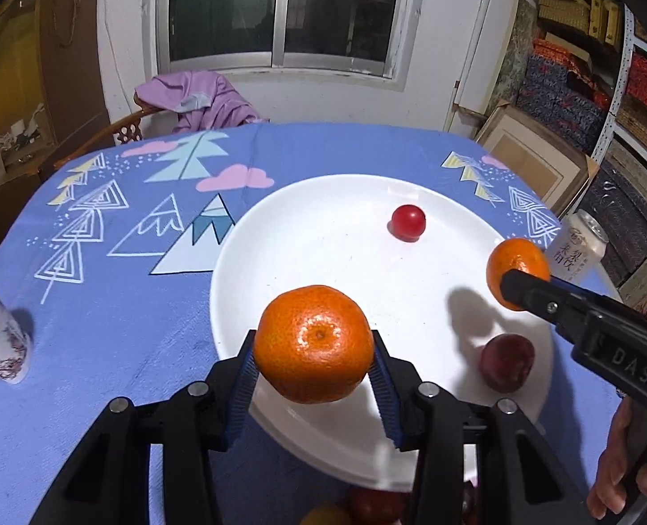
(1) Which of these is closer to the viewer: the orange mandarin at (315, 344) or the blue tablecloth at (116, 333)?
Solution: The orange mandarin
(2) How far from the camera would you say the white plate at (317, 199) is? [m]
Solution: 0.237 m
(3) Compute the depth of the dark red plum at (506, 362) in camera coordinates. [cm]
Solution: 13.3 cm
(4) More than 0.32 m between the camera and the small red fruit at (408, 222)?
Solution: No
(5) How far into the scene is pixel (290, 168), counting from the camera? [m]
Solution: 0.313 m
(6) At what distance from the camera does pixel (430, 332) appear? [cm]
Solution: 18.3 cm
